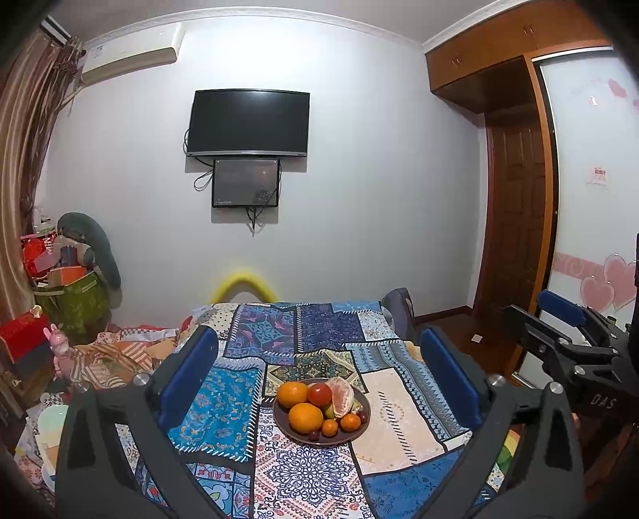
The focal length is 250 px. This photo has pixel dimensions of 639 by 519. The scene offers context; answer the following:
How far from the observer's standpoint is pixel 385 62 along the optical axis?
1.444m

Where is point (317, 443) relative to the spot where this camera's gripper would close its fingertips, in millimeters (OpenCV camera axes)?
(-5, 289, 206)

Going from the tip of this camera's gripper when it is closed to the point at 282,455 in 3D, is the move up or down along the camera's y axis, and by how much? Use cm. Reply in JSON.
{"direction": "down", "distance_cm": 30.8}

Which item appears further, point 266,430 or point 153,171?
point 153,171

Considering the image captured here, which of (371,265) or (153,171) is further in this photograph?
(371,265)

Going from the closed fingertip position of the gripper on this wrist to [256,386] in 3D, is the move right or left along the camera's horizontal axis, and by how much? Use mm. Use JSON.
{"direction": "left", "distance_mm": 143}

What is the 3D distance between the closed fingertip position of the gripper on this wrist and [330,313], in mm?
720

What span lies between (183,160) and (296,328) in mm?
1221

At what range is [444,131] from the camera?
1.709 metres

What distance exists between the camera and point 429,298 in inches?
79.01

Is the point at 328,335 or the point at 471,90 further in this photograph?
the point at 471,90

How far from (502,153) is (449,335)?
170.5 centimetres

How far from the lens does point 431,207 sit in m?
1.804

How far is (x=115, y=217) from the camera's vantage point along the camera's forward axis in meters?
1.167

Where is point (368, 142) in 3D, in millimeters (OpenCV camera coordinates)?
(334, -795, 1554)

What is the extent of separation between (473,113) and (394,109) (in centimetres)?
102.9

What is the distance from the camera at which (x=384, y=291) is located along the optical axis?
1.834 metres

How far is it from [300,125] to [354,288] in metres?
1.161

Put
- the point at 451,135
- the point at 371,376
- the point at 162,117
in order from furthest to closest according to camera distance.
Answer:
1. the point at 451,135
2. the point at 162,117
3. the point at 371,376

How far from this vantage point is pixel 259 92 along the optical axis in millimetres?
1226

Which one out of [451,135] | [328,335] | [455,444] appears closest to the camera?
[455,444]

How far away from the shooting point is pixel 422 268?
1.902 m

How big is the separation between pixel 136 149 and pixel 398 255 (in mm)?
2012

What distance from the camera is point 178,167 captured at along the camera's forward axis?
4.107ft

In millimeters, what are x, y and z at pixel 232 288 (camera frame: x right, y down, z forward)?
(-555, 197, 1483)

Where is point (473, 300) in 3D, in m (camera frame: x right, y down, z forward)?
(1.550, 0.435, 2.107)

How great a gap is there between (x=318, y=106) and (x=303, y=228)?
0.838 meters
